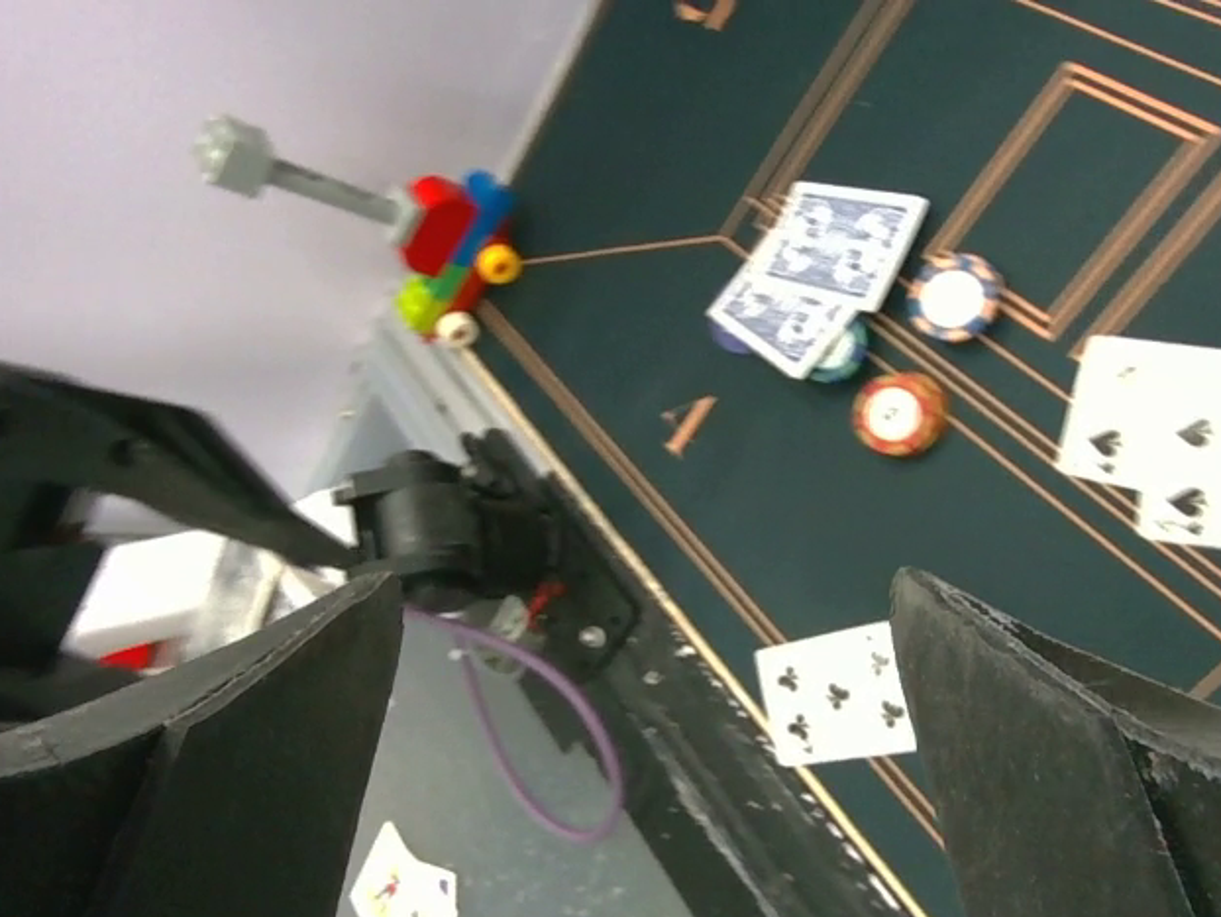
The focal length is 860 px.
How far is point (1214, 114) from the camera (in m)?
0.358
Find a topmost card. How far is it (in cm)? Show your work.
Location: (833, 250)
Edges: (813, 295), (859, 189)
Apparent size = sqrt((859 - 813)^2 + (295 - 189)^2) = 116 px
Physical size: about 6.2 cm
Depth = focal length * physical size / apparent size = 860 * 6.2 / 116 = 46.0 cm
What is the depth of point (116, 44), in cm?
52.1
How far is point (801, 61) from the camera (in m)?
0.496
